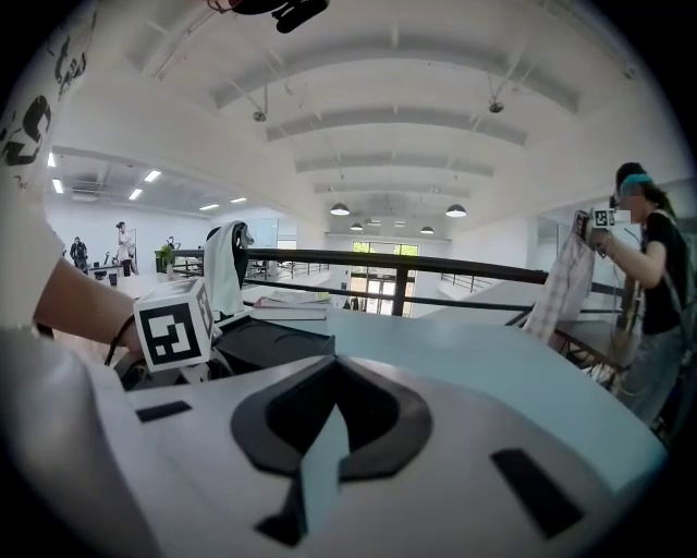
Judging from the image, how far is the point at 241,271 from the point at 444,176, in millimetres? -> 5860
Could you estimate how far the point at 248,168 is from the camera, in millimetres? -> 3027
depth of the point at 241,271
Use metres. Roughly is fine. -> 0.76
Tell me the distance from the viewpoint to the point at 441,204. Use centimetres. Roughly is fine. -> 548
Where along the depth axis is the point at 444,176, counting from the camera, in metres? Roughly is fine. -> 4.18
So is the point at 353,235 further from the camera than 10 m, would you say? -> No
